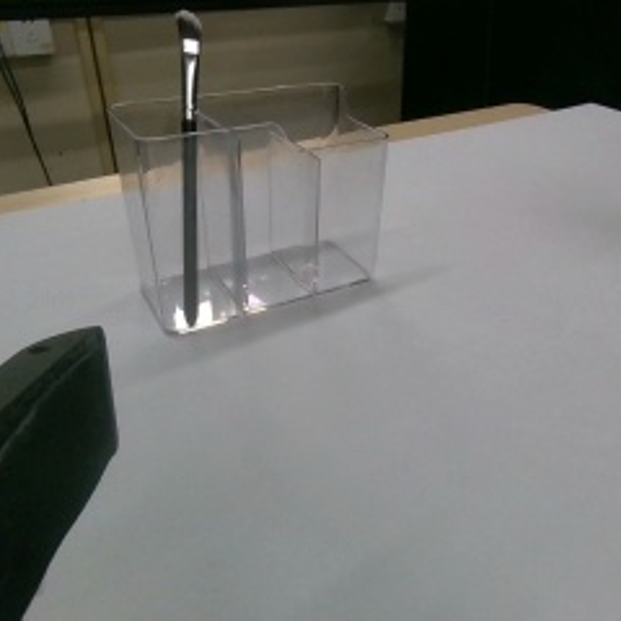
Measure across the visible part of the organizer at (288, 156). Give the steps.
Real size ≈ 11.4 cm
Opposite edges: (242, 91), (277, 303)
Size in pixels = √((277 − 242)² + (303 − 91)²) = 215 px
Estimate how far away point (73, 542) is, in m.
0.191
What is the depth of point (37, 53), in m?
1.274
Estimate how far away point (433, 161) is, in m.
0.504
